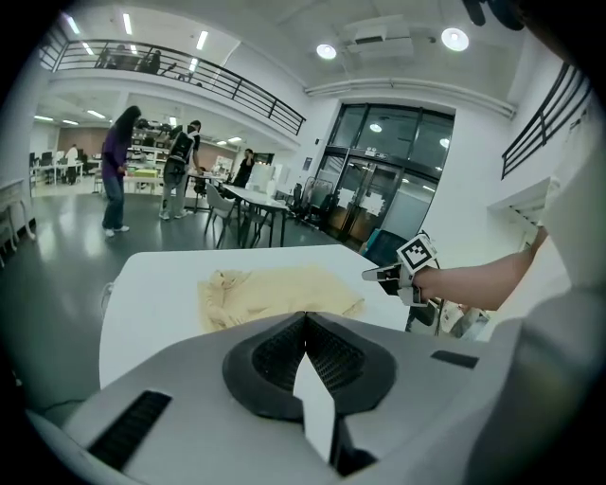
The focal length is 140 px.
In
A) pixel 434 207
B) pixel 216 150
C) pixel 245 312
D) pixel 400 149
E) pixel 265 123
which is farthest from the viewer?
pixel 216 150

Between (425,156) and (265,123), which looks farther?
(265,123)

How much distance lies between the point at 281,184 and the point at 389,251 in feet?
15.95

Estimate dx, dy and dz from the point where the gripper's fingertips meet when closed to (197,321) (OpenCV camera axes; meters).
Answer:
(-0.212, 0.100, 0.106)

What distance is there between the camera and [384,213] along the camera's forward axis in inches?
133.89

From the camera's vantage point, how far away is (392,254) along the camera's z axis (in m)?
1.22

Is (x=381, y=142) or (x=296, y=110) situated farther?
(x=296, y=110)

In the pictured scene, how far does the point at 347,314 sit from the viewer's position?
0.38 meters

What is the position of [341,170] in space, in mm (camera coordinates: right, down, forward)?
(1148, -2215, 4063)

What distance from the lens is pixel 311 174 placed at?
4568mm

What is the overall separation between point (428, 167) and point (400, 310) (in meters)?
3.94

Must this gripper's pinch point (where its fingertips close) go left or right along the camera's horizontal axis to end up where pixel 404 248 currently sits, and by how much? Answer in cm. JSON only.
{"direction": "right", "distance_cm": 22.0}

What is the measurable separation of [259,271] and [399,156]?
14.513 ft

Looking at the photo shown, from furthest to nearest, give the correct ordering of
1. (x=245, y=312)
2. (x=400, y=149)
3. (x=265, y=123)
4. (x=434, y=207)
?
(x=265, y=123), (x=400, y=149), (x=434, y=207), (x=245, y=312)

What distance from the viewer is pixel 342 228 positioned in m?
4.21

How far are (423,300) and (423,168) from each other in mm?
4042

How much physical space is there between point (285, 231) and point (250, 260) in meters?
3.03

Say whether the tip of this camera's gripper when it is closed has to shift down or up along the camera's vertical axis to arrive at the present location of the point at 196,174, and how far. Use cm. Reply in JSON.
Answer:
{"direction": "up", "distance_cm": 132.0}

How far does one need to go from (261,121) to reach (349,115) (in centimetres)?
296.8

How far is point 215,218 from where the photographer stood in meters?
2.48

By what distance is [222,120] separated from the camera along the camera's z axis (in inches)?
123.53

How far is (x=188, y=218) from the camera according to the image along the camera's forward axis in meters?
2.21

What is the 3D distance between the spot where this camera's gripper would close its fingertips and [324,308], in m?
0.31

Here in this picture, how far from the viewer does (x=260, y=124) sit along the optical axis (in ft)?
11.73

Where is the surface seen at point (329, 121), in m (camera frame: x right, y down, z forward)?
(0.832, -4.001, 3.903)

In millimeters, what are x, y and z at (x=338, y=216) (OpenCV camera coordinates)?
(1057, -782, 4283)

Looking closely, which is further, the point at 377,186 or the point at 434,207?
the point at 377,186
